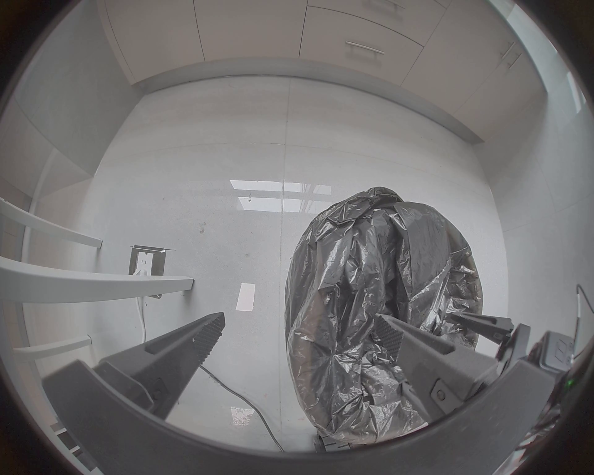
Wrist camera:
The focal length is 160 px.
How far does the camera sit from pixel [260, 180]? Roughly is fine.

About 0.38 meters

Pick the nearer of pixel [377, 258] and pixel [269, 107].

Pixel [377, 258]

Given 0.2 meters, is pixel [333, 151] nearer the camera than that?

No

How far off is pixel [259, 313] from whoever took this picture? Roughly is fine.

About 0.31 meters

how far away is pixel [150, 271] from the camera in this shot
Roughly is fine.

About 0.30 meters

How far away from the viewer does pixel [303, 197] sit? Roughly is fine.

About 0.39 meters

